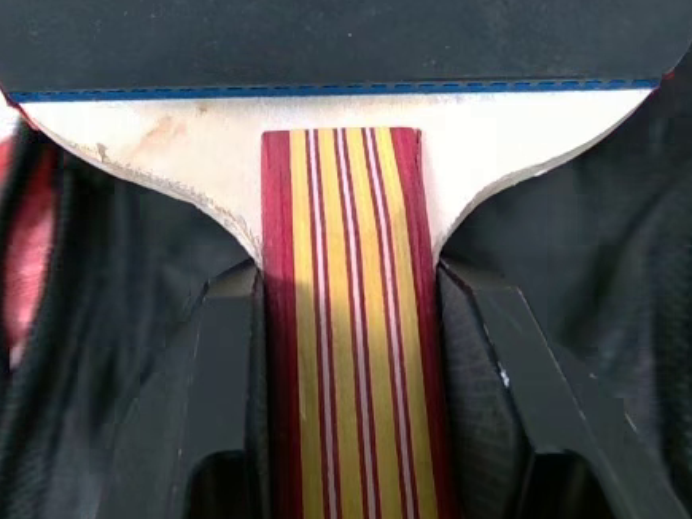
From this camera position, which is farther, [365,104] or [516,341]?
[365,104]

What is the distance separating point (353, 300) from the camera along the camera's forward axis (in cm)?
8.5

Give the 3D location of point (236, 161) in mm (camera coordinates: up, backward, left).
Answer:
(16, -99, 18)

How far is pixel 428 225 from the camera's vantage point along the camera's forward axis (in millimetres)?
95

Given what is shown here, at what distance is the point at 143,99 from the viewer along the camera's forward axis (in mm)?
101

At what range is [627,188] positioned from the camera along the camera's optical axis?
0.127 metres

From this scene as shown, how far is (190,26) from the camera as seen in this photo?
0.340 ft

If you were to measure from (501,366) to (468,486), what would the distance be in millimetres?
17

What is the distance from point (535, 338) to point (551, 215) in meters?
0.059

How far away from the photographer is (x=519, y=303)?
0.078 m

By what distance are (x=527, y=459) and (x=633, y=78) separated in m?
0.074

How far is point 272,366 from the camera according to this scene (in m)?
0.082

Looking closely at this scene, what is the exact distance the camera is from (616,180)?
128mm

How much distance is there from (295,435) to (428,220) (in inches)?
1.48

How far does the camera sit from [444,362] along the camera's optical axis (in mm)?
86

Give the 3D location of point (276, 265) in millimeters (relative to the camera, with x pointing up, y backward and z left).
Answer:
(-1, -88, 10)

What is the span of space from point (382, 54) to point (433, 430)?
0.061 meters

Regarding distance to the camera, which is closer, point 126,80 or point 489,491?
point 489,491

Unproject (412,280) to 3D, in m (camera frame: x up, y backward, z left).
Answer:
(-0.003, -0.088, -0.009)

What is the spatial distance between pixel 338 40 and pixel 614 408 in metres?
0.071

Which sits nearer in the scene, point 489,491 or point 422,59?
point 489,491
